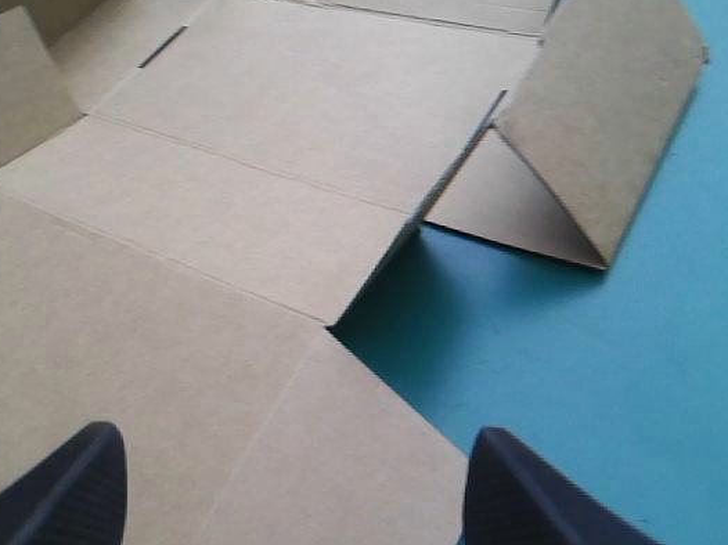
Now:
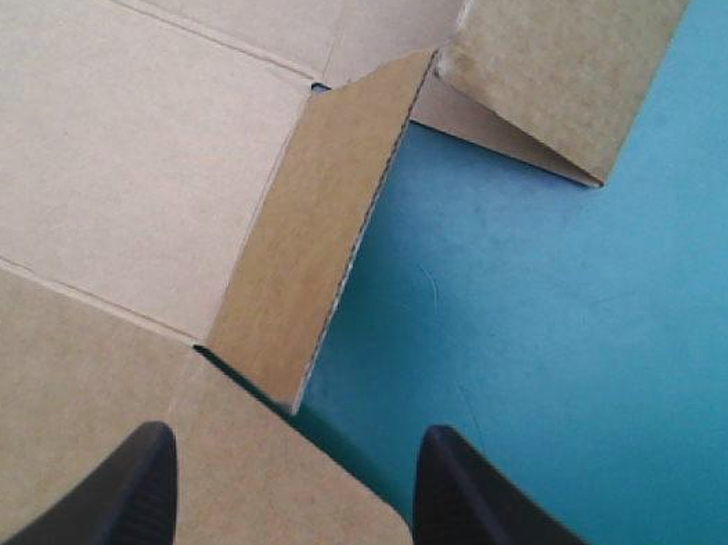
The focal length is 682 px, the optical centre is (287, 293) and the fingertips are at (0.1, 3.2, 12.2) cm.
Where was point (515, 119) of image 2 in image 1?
[545, 174]
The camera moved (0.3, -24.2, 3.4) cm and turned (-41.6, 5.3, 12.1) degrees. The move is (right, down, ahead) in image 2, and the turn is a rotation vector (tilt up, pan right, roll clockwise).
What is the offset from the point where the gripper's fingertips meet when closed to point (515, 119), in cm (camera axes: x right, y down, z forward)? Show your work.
In image 1: (545, 174)
Lens distortion: small
Corrected for the turn = (545, 174) rotated by (41.6, -5.3, -12.1) degrees = (485, -634)
Shift in y = -634 − 119 = -753 px
Pixels from centre = -634 − 293 = -927 px
Depth = (focal length × move down − pixels from centre × move ahead) ÷ shift = (682 × (-24.2) − (-927) × 3.4) ÷ (-753) = (-16504.4 − (-3151.8)) ÷ (-753) = -13352.6 ÷ (-753) = 17.7 cm
Right of the camera = (x − centre x) × depth ÷ focal length = (515 − 287) × 17.7 ÷ 682 = 5.9 cm
Down from the camera = (y − centre y) × depth ÷ focal length = (119 − 293) × 17.7 ÷ 682 = -4.5 cm
From the fingertips = (right, down, depth) − fingertips = (5.9, -4.5, 17.7) − (0.1, 3.2, 12.2) = (5.8, -7.7, 5.5) cm
Is that point where the fingertips would close? no
